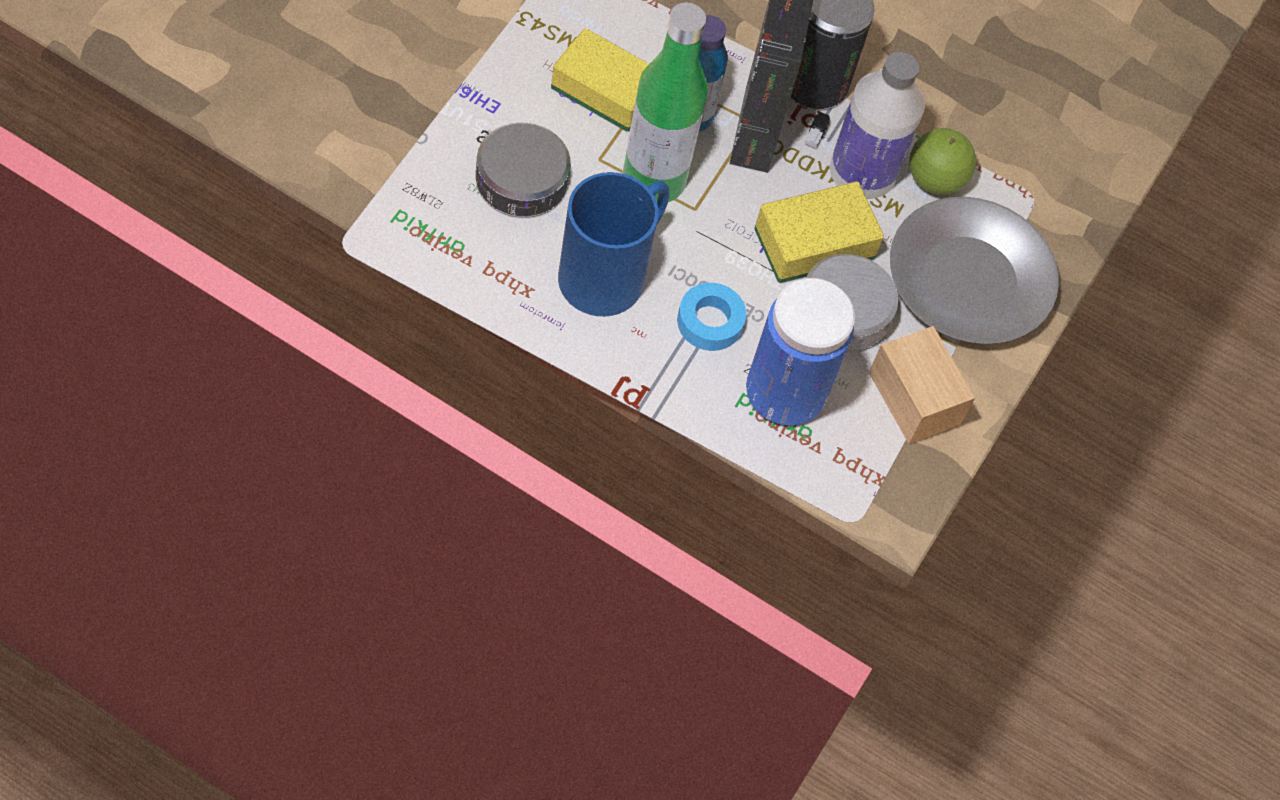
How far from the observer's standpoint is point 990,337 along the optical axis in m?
1.755

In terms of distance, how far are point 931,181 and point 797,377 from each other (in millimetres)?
291

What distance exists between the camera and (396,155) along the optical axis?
1.797m

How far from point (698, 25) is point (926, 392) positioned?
14.43 inches

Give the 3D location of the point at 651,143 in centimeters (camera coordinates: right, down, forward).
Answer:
(1.0, -22.5, 172.5)

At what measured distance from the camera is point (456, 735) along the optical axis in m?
1.503

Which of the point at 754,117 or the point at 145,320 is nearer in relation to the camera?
the point at 145,320

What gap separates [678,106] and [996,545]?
0.910 m

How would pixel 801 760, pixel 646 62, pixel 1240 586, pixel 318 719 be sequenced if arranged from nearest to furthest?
pixel 801 760 < pixel 318 719 < pixel 646 62 < pixel 1240 586

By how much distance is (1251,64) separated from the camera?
9.125 ft

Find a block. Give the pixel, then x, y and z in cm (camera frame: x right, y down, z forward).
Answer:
(921, 384), at (24.1, -1.3, 168.5)

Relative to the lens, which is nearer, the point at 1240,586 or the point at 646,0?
the point at 646,0

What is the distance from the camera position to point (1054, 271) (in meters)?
1.794

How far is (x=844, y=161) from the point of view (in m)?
1.804

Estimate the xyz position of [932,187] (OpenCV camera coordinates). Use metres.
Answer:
(0.270, -0.196, 1.815)

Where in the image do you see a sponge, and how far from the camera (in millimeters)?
(599,77), 1820 millimeters

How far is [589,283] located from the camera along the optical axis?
1.696 meters

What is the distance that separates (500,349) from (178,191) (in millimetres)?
460

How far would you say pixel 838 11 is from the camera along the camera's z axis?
1.777 m
